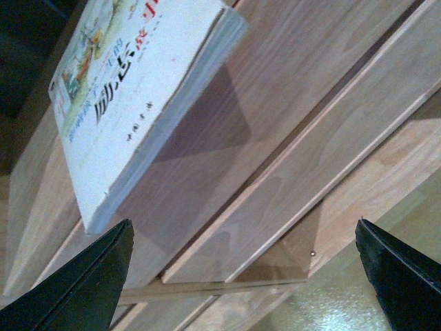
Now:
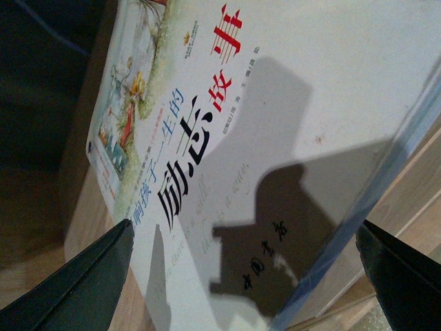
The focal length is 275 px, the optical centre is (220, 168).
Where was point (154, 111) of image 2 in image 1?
[104, 53]
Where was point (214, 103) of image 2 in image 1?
[137, 45]
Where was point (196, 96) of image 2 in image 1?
[128, 42]
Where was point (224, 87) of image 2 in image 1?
[143, 36]
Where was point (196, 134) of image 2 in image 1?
[124, 64]
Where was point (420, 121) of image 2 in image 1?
[207, 51]
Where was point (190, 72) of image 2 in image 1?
[129, 28]
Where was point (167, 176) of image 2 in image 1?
[102, 93]
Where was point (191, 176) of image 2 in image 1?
[116, 89]
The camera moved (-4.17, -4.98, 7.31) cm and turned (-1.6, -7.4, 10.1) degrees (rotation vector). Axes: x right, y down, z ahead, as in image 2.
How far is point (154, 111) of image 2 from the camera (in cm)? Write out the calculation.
Match in image 1: (104, 53)
Lens distortion: small
With the camera's turn undone = (104, 53) rotated by (1.6, 7.4, -10.1) degrees = (125, 68)
Shift in y = 68 - 111 = -43 px
Pixels from centre = 68 - 168 = -100 px
Depth = (focal length * move down - pixels from centre * move ahead) / shift = (275 * (-4.98) - (-100) * 7.31) / (-43) = (-1369.5 - (-731)) / (-43) = -638.5 / (-43) = 14.8 cm
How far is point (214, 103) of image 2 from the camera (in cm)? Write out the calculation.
Match in image 1: (137, 45)
Lens distortion: small
With the camera's turn undone = (137, 45) rotated by (1.6, 7.4, -10.1) degrees = (153, 53)
Shift in x = 153 - 214 = -61 px
Pixels from centre = 153 - 220 = -67 px
Depth = (focal length * move right - pixels from centre * move ahead) / shift = (275 * (-4.17) - (-67) * 7.31) / (-61) = (-1146.75 - (-489.77)) / (-61) = -656.98 / (-61) = 10.8 cm
